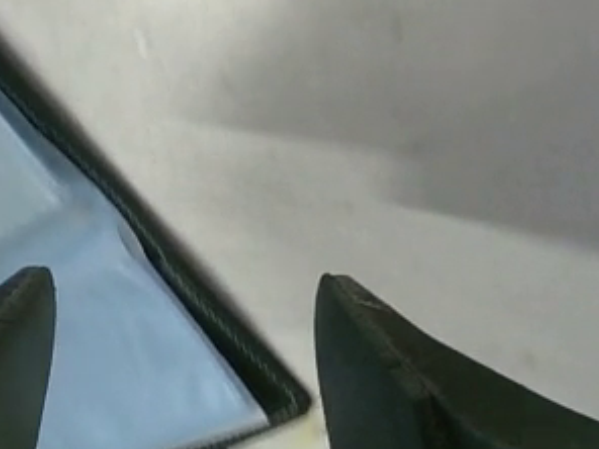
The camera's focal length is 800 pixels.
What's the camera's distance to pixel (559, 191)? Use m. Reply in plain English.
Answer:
Measured from the camera, pixel (559, 191) is 0.157m away.
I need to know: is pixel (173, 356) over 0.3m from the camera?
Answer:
no
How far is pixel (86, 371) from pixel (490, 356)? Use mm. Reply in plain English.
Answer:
Pixel (490, 356) lies at a distance from pixel (86, 371) of about 108mm.
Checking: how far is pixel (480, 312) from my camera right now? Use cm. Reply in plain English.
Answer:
The camera is separated from pixel (480, 312) by 17.9cm.
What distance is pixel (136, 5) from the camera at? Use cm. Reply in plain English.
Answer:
The camera is separated from pixel (136, 5) by 16.1cm.
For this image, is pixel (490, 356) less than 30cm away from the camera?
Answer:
yes
